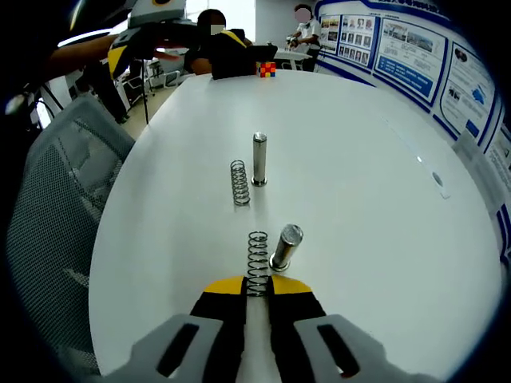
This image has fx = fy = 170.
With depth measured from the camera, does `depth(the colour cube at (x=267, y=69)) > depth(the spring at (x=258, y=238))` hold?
Yes
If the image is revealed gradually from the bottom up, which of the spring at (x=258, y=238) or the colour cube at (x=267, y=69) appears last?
The colour cube
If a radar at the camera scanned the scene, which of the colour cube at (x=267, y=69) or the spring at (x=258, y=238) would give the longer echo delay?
The colour cube
